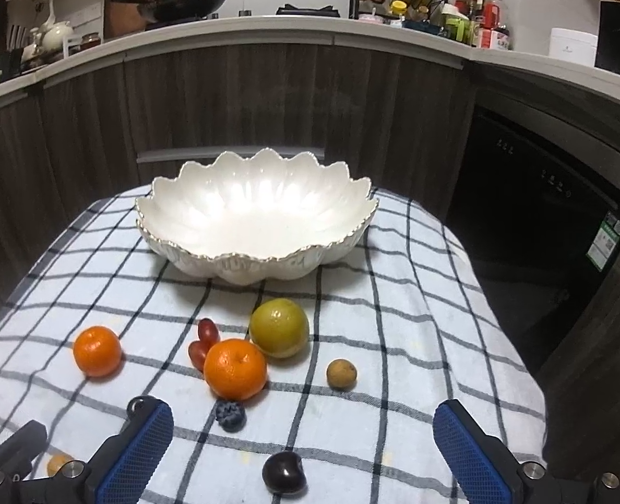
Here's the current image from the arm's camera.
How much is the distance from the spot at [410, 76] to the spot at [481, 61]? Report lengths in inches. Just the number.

7.9

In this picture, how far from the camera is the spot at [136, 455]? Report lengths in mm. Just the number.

68

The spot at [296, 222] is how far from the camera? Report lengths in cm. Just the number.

42.3

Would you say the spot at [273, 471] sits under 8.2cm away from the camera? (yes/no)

No.

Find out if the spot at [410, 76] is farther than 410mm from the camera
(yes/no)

Yes.

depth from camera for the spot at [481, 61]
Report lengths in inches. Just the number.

24.7

